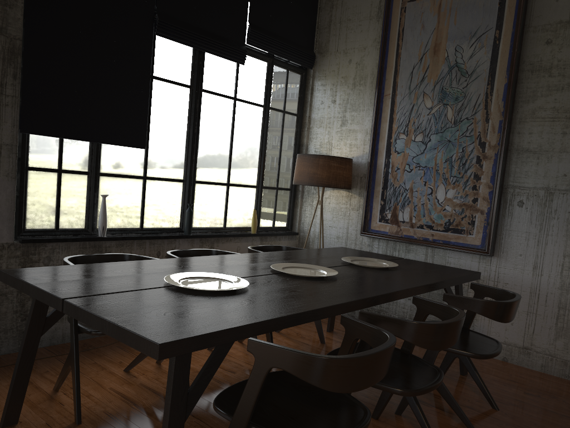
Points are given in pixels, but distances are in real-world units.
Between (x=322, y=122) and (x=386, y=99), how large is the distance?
3.39ft

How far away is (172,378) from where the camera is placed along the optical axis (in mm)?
2133

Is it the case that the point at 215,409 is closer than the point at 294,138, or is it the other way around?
the point at 215,409

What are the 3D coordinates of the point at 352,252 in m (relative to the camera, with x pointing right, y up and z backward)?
(0.73, -0.25, -5.34)

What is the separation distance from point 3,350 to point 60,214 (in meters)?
1.27

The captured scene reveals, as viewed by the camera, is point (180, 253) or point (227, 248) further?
point (227, 248)

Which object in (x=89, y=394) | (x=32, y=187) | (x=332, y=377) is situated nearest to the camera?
(x=332, y=377)

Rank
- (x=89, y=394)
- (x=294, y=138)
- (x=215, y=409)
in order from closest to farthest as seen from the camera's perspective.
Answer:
1. (x=215, y=409)
2. (x=89, y=394)
3. (x=294, y=138)

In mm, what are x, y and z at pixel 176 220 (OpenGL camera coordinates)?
(-1218, 101, -5551)

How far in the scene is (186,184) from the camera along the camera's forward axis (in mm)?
5565

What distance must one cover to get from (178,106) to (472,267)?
370 centimetres

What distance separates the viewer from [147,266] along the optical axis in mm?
3508

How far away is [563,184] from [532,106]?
87 centimetres

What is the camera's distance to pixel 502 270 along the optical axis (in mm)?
5301

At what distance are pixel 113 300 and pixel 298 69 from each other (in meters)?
5.03

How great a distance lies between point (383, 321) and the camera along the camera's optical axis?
277 cm

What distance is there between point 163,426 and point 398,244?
4.45 m

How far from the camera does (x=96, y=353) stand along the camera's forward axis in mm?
4440

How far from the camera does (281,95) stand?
21.6 feet

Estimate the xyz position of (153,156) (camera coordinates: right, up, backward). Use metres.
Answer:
(-1.38, 0.78, -5.21)

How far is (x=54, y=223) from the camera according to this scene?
14.8 ft

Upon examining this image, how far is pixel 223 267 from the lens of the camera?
12.3 feet

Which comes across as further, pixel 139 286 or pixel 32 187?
pixel 32 187
